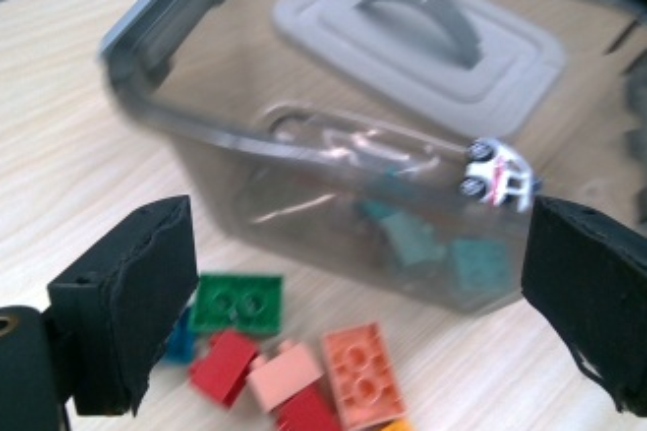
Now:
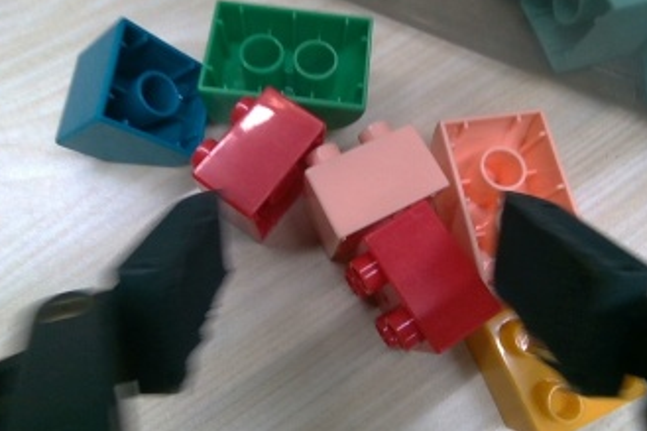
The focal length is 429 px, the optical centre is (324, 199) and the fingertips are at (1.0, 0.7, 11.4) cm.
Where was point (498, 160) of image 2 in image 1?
[355, 352]
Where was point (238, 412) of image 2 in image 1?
out of view
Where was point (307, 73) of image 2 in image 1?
[249, 311]
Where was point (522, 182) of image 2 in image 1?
[369, 362]
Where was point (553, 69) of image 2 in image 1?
[393, 285]
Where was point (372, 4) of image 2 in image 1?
[287, 252]
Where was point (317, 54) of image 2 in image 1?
[253, 299]
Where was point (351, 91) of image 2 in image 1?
[273, 319]
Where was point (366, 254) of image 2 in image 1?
[283, 416]
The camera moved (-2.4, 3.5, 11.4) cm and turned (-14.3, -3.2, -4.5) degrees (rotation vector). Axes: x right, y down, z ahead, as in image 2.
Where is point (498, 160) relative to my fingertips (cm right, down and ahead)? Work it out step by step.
Same point in image 1: (355, 352)
Lens distortion: small
Without the rotation = (355, 352) rotated by (14.3, 3.2, 4.5) degrees = (369, 242)
Disparity in x = 369 - 498 = -129 px
Pixels from centre = 369 - 324 = 45 px
Depth = (focal length × move right - pixels from centre × move ahead) / disparity = (429 × (-2.4) - 45 × 11.4) / (-129) = (-1029.6 - 513) / (-129) = -1542.6 / (-129) = 12.0 cm
Right of the camera = (x - centre x) × depth / focal length = (498 - 324) × 12.0 / 429 = 4.9 cm
Down from the camera = (y - centre y) × depth / focal length = (160 - 199) × 12.0 / 429 = -1.1 cm
Offset = (right, down, depth) - fingertips = (4.9, -1.1, 12.0) - (1.0, 0.7, 11.4) = (3.9, -1.8, 0.6) cm
Would the fingertips close on that exact spot? maybe
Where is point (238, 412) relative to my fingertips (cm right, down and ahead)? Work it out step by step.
Same point in image 1: out of view, so can't triangulate
Depth ≈ 11.9 cm
Right of the camera = (x - centre x) × depth / focal length = (238 - 324) × 11.9 / 429 = -2.4 cm
Down from the camera = (y - centre y) × depth / focal length = (412 - 199) × 11.9 / 429 = 5.9 cm
Offset = (right, down, depth) - fingertips = (-2.4, 5.9, 11.9) - (1.0, 0.7, 11.4) = (-3.4, 5.2, 0.5) cm
Would the fingertips close on that exact spot? no
